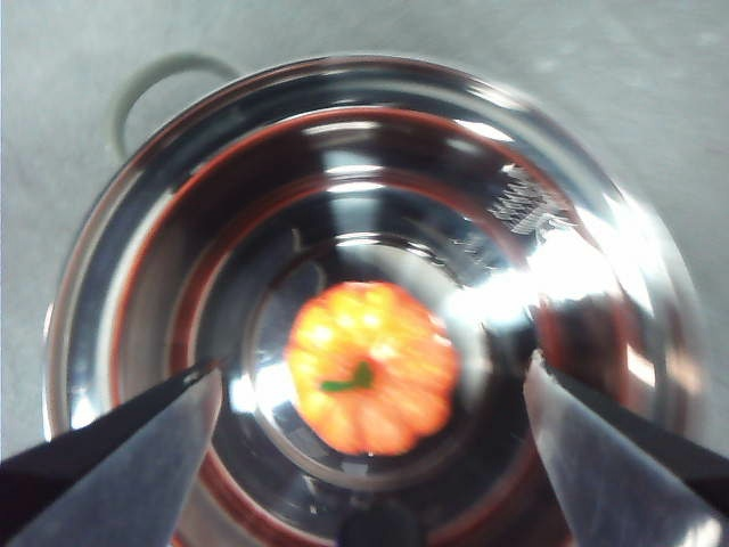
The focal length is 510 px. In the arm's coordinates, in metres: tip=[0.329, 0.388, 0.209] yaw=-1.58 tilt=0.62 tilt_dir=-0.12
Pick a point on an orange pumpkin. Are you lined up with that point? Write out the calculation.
Orange pumpkin: pixel (371, 365)
Going straight down, the gripper lands at: (355, 381)
Offset right in the picture ≈ 0.006 m
Offset up in the picture ≈ 0.006 m
Picture right, in the arm's axes = (cos(yaw), sin(yaw)) = (cos(-1.58), sin(-1.58)) = (-0.009, -1.000)
Picture up, in the arm's axes = (-sin(yaw), cos(yaw)) = (1.000, -0.009)
Move = offset right · picture right + offset up · picture up = 0.006 · (-0.009, -1.000) + 0.006 · (1.000, -0.009) = (0.006, -0.006) m
New position = tip + move = (0.329, 0.388) + (0.006, -0.006) = (0.335, 0.382) m
Distance to move = √(0.006² + (-0.006)²) = 0.008 m
Lined up (within 0.02 m)? 0.008 < 0.02, so yes
